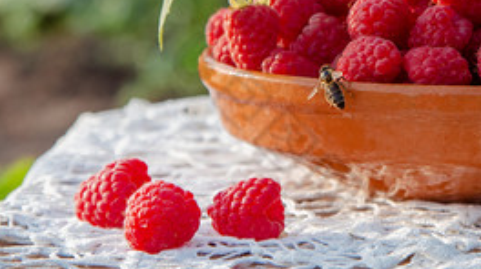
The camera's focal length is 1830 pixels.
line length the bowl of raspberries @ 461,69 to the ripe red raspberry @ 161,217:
103 millimeters
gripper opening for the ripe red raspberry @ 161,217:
21 millimeters
